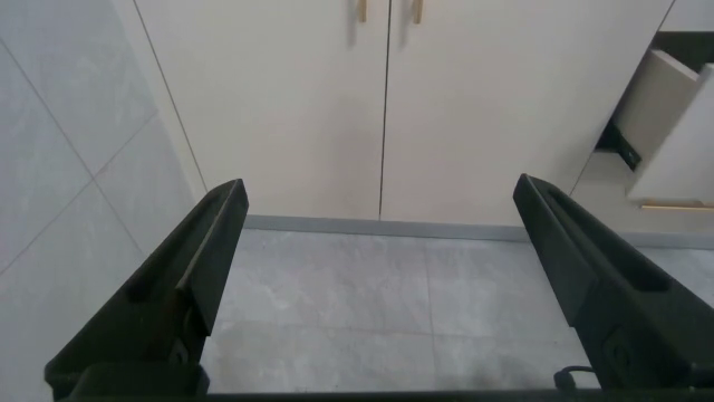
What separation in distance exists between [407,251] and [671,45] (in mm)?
640

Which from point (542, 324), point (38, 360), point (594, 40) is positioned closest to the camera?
point (38, 360)

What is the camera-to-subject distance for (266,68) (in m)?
0.61

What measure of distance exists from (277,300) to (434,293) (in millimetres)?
368

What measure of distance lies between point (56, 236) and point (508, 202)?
0.80 meters

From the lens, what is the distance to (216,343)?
2.516ft

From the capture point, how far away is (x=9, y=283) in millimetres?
400

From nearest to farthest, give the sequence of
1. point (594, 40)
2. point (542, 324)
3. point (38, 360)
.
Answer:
point (38, 360) → point (594, 40) → point (542, 324)

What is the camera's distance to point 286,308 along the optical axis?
2.698 ft

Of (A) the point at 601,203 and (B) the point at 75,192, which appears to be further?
(A) the point at 601,203

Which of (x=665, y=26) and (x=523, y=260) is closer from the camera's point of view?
(x=665, y=26)

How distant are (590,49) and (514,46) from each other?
0.389 ft

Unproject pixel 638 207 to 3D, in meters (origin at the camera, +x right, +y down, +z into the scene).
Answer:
(0.626, 0.010, 0.787)

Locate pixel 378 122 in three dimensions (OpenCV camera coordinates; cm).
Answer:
(4.3, -14.9, 67.1)

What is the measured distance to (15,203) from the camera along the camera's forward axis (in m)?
0.40

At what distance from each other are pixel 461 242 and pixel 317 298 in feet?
1.32

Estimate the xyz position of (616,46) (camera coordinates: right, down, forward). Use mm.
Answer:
(403, -241, 550)

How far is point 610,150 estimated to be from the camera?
684mm

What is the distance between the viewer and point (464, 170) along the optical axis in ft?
2.43

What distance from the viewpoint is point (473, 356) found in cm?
74.1

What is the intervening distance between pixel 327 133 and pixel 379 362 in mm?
472

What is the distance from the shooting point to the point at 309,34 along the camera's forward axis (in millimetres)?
563
